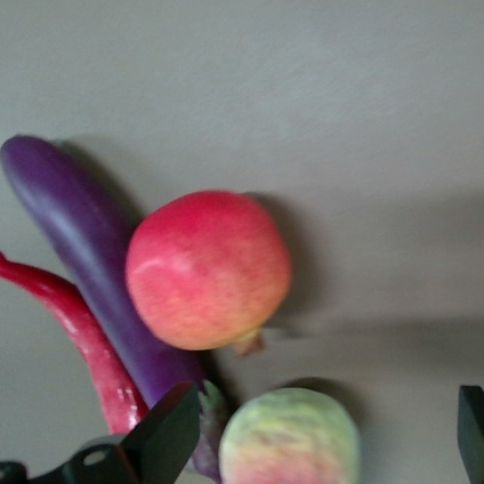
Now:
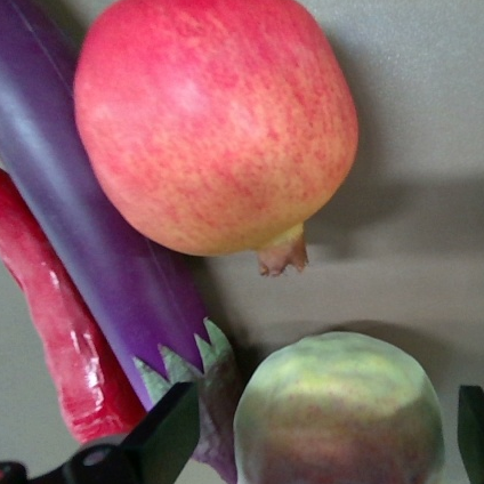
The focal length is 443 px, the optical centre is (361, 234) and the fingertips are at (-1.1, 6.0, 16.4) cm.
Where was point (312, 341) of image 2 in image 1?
[270, 395]
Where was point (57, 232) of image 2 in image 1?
[112, 330]
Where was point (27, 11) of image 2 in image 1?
[94, 198]
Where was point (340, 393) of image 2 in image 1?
[282, 431]
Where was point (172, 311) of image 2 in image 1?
[183, 376]
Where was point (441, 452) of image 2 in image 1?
[350, 467]
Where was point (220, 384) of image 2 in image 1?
[216, 422]
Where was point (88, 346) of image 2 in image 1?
[129, 398]
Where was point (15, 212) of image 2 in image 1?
[83, 313]
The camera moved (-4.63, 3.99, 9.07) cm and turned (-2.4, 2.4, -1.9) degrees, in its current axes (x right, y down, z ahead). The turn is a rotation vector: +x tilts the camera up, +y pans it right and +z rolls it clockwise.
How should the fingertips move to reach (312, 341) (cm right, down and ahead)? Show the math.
Match in image 1: (270, 395)
Lens distortion: small
Without the rotation = (270, 395) rotated by (2.4, -2.4, 1.9) degrees = (247, 372)
Shift in x = 247 − 312 = -65 px
Pixels from centre = 247 − 361 = -114 px
Depth = (focal length × move right − pixels from centre × move ahead) / shift = (443 × (-4.63) − (-114) × 9.07) / (-65) = (-2051.09 − (-1033.98)) / (-65) = -1017.11 / (-65) = 15.6 cm
Right of the camera = (x − centre x) × depth / focal length = (312 − 361) × 15.6 / 443 = -1.7 cm
Down from the camera = (y − centre y) × depth / focal length = (341 − 234) × 15.6 / 443 = 3.8 cm
Offset = (right, down, depth) − fingertips = (-1.7, 3.8, 15.6) − (-1.1, 6.0, 16.4) = (-0.6, -2.2, -0.8) cm
Between the fingers? no
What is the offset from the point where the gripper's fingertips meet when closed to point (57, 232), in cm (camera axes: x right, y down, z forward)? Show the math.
Match in image 1: (112, 330)
Lens distortion: small
Without the rotation = (112, 330) rotated by (2.4, -2.4, 1.9) degrees = (86, 304)
Shift in y = 304 − 232 = 72 px
Pixels from centre = 304 − 234 = 70 px
Depth = (focal length × move down − pixels from centre × move ahead) / shift = (443 × 3.99 − 70 × 9.07) / 72 = (1767.57 − 634.9) / 72 = 1132.67 / 72 = 15.7 cm
Right of the camera ≈ -10.9 cm
Down from the camera ≈ -0.1 cm
Offset = (right, down, depth) − fingertips = (-10.9, -0.1, 15.7) − (-1.1, 6.0, 16.4) = (-9.8, -6.1, -0.7) cm
Between the fingers? no
